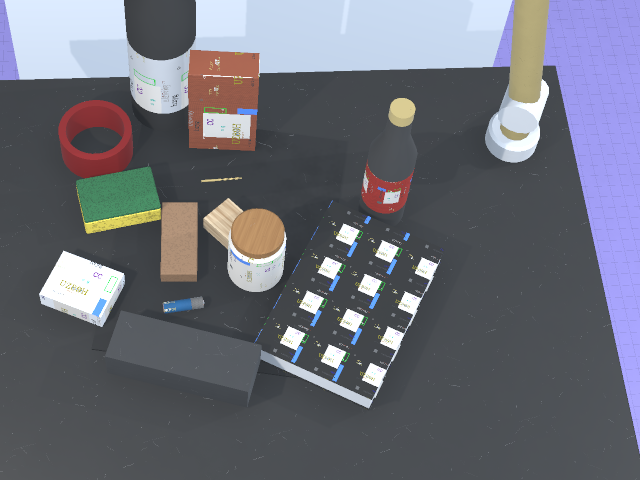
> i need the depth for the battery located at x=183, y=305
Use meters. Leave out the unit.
1.70
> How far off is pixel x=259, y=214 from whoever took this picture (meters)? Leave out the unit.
1.68
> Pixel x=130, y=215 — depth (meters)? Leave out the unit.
1.75
